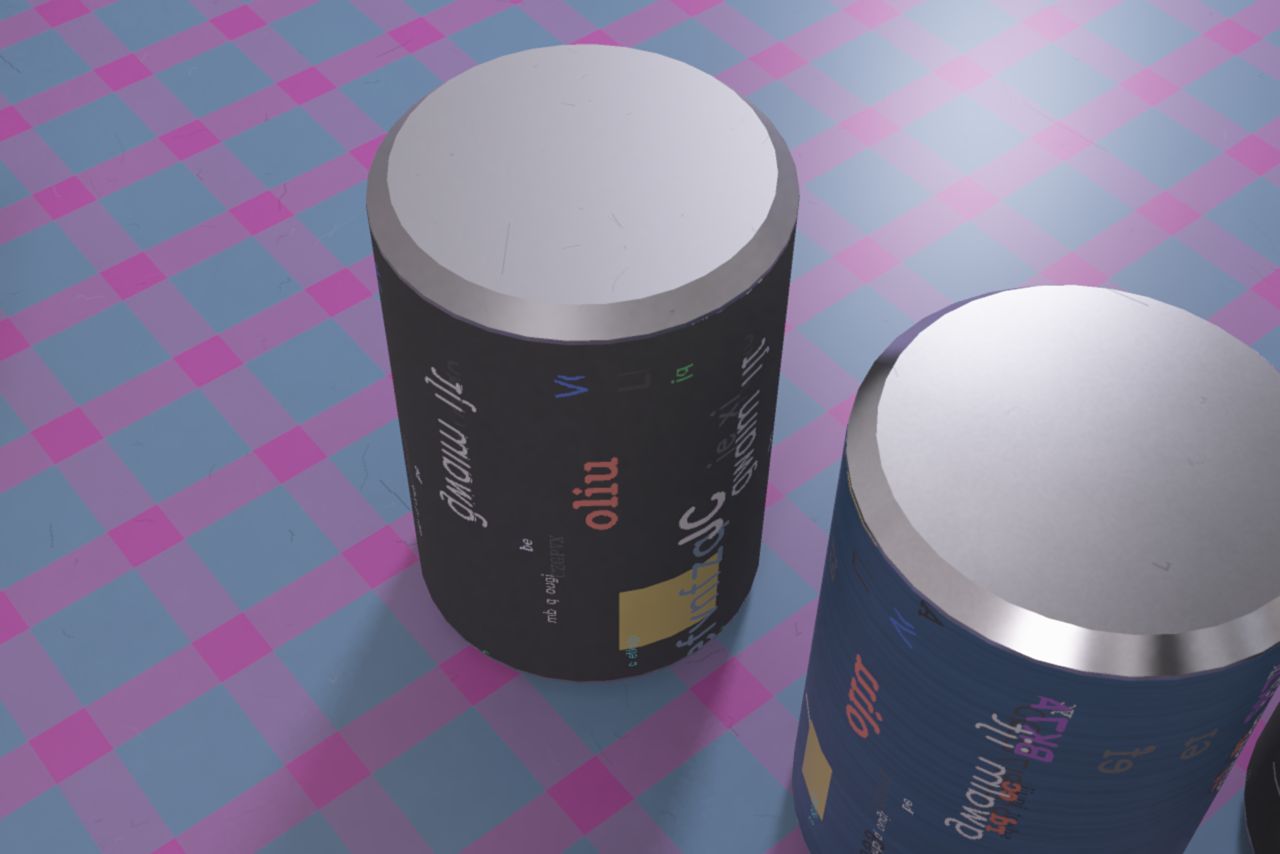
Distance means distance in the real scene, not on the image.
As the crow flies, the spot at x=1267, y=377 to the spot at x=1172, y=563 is 41 millimetres.
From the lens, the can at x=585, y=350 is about 268 millimetres away.
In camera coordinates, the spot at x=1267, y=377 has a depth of 257 millimetres.
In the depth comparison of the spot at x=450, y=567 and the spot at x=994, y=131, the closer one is the spot at x=450, y=567.
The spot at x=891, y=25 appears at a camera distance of 493 millimetres.
